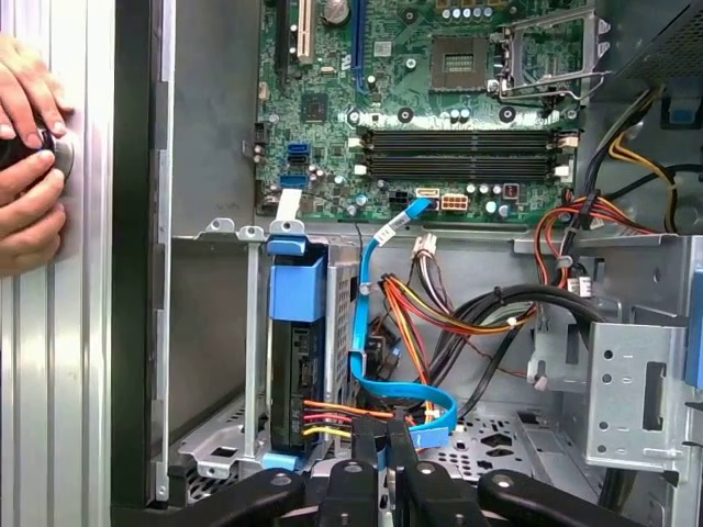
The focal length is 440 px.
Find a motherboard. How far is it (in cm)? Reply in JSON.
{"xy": [385, 112], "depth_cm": 33.6}
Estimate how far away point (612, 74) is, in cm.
28.0
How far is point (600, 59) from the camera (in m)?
0.28
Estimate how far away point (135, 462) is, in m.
0.21
